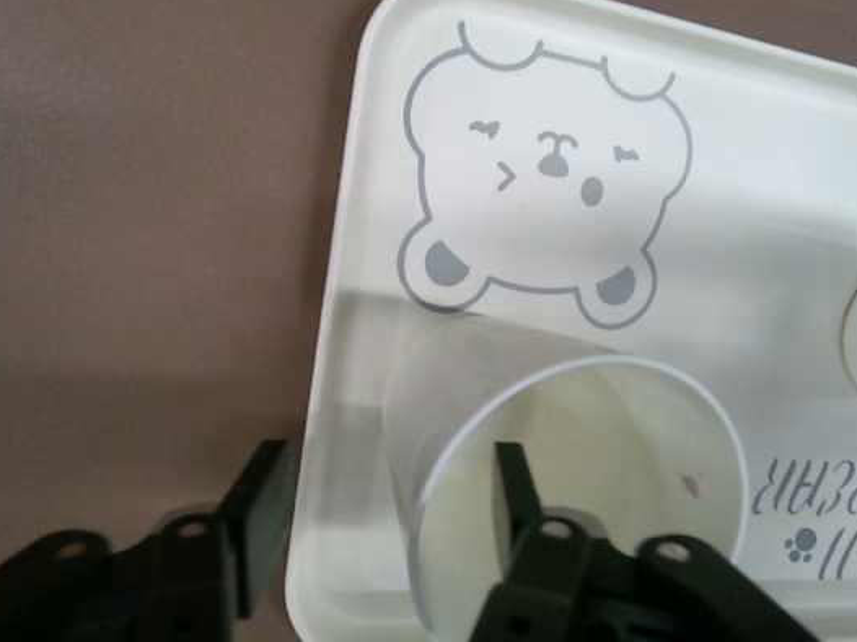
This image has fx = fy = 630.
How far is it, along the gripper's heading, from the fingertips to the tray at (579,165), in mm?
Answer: Approximately 53 millimeters
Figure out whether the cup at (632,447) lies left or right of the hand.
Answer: Right
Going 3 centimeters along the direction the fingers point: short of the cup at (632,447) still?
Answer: No
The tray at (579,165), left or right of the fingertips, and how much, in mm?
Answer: Right by 60 millimeters
